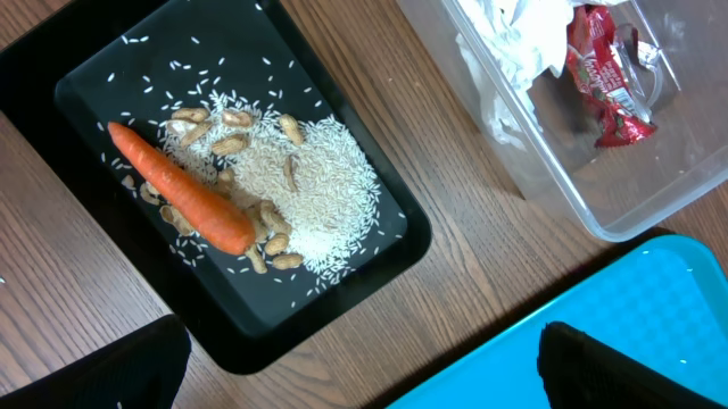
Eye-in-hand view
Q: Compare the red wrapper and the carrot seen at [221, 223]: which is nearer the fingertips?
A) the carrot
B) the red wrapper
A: A
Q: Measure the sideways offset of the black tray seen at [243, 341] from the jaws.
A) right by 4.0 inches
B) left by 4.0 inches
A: B
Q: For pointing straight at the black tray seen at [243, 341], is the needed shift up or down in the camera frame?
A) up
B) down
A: B
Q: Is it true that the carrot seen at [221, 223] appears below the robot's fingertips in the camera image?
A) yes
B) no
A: B
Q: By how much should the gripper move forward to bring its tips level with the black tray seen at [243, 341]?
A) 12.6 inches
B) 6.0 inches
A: B
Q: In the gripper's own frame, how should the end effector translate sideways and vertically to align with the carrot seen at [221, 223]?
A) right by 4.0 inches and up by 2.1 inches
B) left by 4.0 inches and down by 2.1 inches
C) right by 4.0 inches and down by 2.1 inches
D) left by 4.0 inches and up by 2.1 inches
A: B
